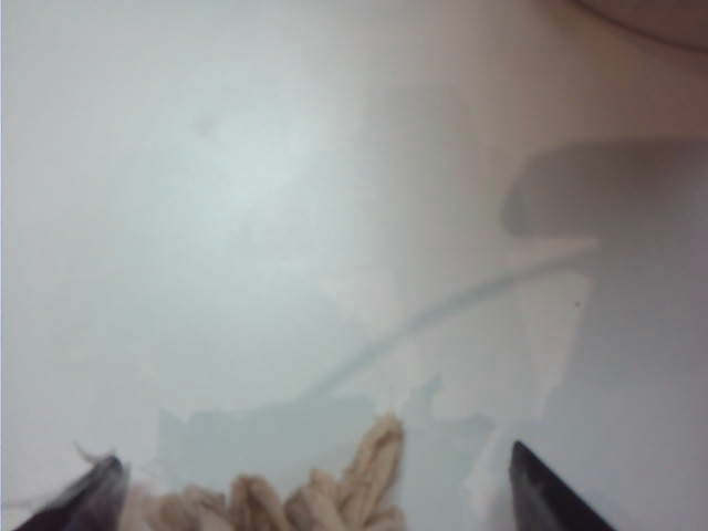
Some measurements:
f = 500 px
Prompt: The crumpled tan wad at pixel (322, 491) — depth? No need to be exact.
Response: ~12 cm

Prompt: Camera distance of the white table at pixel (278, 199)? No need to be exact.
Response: ~14 cm

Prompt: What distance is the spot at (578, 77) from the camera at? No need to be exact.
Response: ~16 cm

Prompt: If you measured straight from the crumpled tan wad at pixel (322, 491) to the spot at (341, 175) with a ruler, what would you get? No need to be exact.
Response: ~8 cm

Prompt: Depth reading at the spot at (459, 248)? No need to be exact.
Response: ~14 cm

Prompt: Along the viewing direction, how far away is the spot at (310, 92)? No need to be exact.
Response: ~15 cm

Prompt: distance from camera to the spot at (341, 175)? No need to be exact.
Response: ~14 cm

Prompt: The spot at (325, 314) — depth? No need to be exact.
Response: ~13 cm

